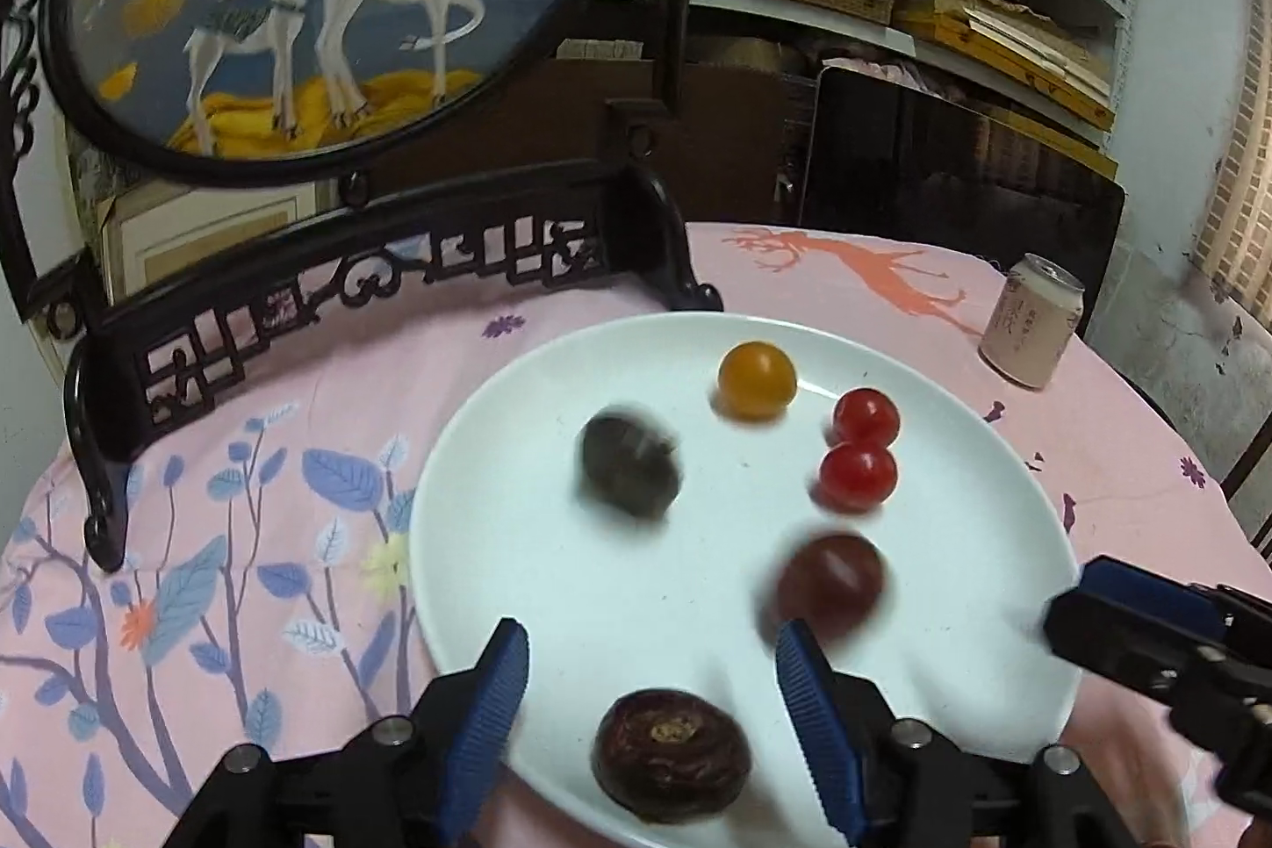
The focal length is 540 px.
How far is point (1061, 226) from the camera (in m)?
1.008
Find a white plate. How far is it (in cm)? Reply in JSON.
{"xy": [563, 600], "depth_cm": 18.0}
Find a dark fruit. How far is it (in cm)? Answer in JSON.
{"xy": [672, 754], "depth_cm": 11.8}
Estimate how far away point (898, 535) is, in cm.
21.3
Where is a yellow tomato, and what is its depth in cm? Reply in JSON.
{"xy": [758, 381], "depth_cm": 23.8}
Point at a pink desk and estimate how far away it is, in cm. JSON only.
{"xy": [299, 548], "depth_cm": 18.3}
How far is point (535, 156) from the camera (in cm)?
84.1
